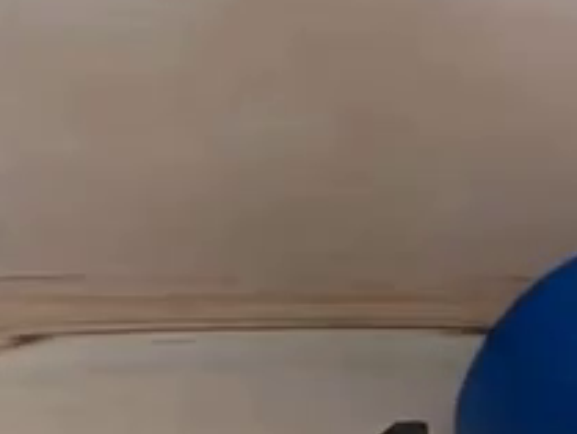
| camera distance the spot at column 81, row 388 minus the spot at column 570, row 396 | 0.025 m |
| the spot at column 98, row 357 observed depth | 0.125 m |
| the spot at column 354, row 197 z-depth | 0.114 m |
